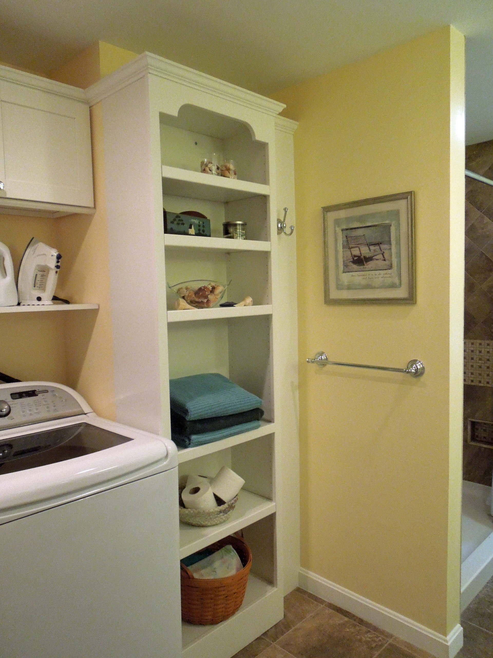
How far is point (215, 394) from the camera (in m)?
1.788
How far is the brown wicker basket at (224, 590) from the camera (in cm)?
176.3
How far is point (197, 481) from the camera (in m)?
1.903
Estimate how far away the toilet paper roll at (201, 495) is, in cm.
178.6
